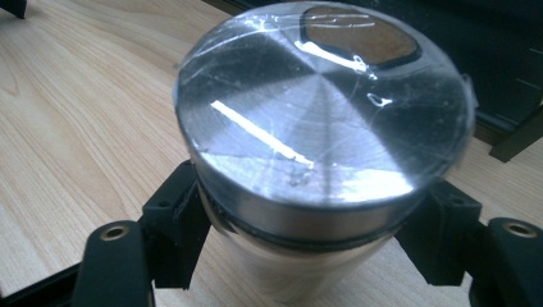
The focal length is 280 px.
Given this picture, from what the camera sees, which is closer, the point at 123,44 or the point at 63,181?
the point at 63,181

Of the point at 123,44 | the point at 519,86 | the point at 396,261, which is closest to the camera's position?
the point at 396,261

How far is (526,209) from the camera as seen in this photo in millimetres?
144

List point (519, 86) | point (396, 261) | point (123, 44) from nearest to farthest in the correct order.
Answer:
point (396, 261) → point (519, 86) → point (123, 44)

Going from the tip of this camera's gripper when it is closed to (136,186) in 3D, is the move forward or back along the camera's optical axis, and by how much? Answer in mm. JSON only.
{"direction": "forward", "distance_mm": 39}

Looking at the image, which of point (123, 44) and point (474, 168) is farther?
point (123, 44)

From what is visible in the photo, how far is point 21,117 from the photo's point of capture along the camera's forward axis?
0.580 ft

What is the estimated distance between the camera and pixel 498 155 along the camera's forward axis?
0.519ft

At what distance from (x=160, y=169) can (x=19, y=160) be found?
0.271 feet

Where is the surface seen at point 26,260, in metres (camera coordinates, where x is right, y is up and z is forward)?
(-0.115, -0.050, 0.130)

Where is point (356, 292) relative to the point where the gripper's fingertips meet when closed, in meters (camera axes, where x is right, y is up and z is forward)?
(0.029, -0.055, 0.011)

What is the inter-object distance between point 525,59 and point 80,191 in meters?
0.29

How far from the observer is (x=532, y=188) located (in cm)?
15.0

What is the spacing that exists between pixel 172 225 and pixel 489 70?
0.22 meters

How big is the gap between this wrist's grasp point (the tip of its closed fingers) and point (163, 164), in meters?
0.08

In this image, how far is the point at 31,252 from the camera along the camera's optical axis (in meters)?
0.13

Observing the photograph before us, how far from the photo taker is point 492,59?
189 millimetres

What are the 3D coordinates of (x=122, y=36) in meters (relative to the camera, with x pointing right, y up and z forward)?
(-0.120, 0.095, 0.223)

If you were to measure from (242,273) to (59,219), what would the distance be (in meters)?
0.10

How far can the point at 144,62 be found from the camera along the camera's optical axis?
0.676ft

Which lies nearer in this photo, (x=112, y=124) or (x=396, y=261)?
(x=396, y=261)

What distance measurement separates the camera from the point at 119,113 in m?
0.18

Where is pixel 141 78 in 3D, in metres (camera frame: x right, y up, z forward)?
(-0.092, 0.053, 0.197)

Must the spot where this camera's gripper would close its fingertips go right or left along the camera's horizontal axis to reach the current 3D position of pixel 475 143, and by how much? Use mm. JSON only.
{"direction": "right", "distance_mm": 114}

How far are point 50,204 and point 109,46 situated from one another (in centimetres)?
13.1

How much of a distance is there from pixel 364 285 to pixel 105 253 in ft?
0.36

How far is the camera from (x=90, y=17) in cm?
23.8
